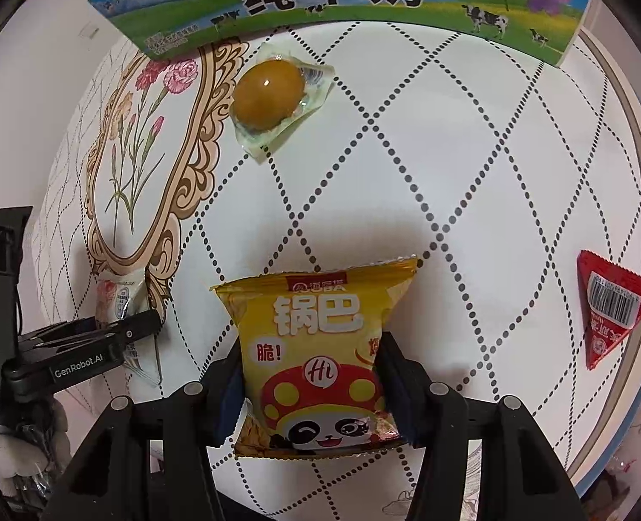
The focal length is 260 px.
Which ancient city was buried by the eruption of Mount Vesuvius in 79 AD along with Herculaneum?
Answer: Pompeii was buried by that eruption.
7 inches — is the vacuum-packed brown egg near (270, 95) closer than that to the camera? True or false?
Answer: True.
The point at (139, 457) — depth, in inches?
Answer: 1.7 inches.
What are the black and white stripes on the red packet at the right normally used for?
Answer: Scanning the product at checkout
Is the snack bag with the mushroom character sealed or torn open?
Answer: It looks sealed and puffed up.
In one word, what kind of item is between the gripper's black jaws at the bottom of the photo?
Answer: Bag
